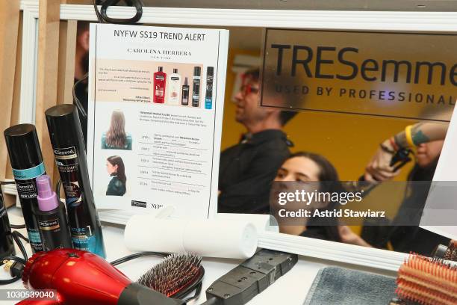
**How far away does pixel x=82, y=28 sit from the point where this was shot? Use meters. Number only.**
1.288

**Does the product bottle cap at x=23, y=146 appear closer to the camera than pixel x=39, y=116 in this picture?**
Yes.

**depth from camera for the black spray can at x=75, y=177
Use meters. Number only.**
1.118

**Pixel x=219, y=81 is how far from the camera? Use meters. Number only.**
1.188

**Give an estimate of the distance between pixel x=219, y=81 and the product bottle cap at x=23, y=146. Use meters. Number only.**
0.329

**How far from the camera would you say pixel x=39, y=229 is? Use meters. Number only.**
1.111

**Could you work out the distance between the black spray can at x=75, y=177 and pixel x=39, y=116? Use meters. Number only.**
0.204

